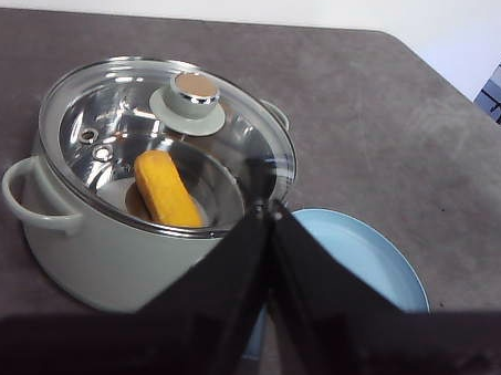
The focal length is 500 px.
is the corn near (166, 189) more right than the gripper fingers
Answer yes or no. No.
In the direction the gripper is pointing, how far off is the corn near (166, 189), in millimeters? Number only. 314
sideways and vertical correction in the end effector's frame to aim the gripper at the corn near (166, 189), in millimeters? 98 left and 166 down
